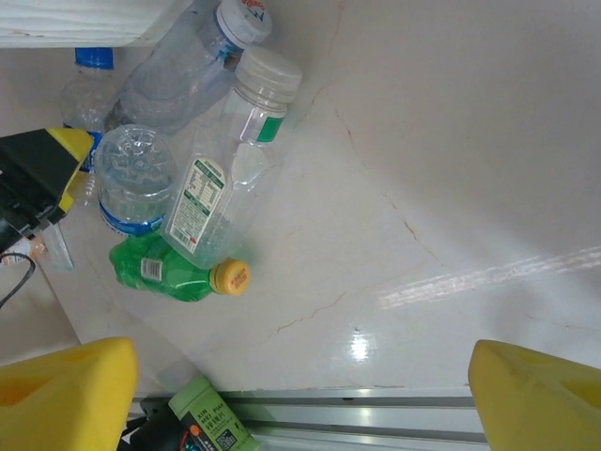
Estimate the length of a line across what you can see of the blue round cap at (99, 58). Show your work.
Real span: about 3.4 cm
Edge pixels: (75, 58), (113, 58)
Span in pixels = 113 - 75 = 38 px
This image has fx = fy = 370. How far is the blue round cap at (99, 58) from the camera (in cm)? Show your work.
Distance = focal length * real span / span in pixels = 370 * 3.4 / 38 = 33.1 cm
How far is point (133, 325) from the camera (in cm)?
52.5
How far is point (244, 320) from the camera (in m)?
0.376
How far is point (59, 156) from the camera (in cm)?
30.3
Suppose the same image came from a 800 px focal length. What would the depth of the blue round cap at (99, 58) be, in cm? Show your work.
Distance = focal length * real span / span in pixels = 800 * 3.4 / 38 = 71.6 cm
